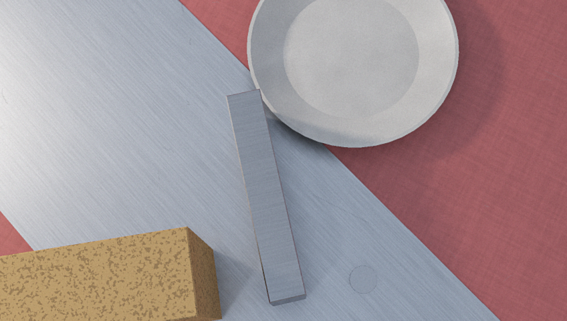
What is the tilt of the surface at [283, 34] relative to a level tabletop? Roughly 28°
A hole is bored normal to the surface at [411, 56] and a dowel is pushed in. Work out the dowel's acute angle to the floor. Roughly 90°
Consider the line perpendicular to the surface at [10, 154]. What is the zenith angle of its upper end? Roughly 0°
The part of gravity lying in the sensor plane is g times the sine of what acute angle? Roughly 14°
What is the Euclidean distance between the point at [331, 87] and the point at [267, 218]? Roughly 14 cm
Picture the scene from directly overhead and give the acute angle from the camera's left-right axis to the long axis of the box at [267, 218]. Roughly 77°
